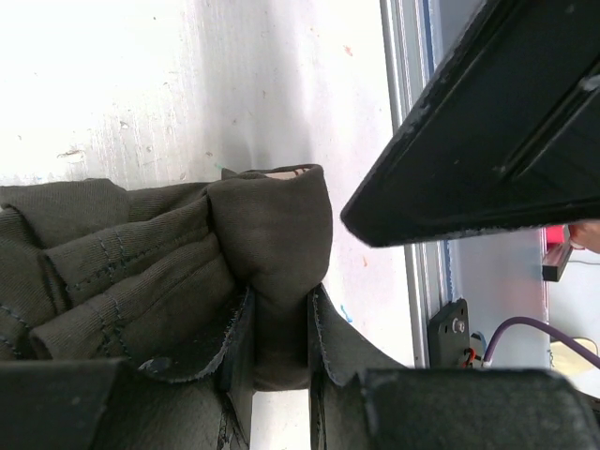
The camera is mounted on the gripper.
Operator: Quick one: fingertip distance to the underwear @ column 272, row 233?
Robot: 3.5 cm.
